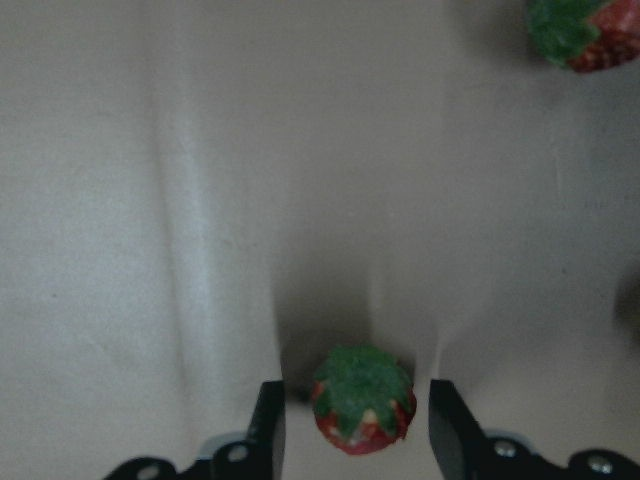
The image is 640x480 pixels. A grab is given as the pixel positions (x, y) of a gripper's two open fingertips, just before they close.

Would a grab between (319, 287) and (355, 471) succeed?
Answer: Yes

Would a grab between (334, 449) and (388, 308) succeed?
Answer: Yes

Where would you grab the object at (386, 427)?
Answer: [[254, 371], [467, 393]]

